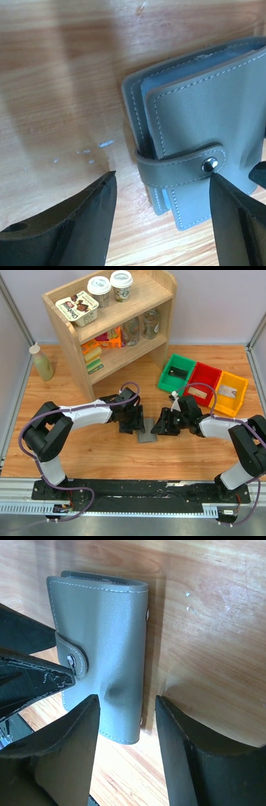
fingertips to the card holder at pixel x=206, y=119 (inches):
1.7
